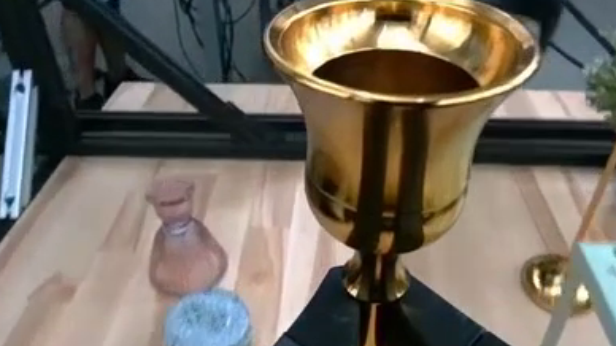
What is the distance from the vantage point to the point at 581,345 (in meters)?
0.39

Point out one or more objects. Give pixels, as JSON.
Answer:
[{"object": "tall gold candlestick", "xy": [399, 100]}]

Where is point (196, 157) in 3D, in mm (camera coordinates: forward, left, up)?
(602, 128, 16)

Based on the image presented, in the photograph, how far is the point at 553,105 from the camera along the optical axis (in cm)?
67.3

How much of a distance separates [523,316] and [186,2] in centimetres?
150.5

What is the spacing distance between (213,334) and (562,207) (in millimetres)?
374

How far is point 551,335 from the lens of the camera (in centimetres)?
32.1

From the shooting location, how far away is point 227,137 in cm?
60.6

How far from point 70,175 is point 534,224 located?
49.4cm

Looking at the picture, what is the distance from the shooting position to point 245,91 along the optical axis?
72.3 centimetres

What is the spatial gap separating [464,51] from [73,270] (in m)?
0.46

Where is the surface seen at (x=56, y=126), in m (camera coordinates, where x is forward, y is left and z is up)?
(0.588, 0.279, 0.051)

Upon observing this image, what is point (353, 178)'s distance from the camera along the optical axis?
7.8cm

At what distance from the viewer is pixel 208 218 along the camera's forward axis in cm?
51.6

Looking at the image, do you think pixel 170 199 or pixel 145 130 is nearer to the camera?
pixel 170 199

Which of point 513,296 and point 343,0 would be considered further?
point 513,296

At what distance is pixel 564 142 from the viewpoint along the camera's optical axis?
59.3 cm
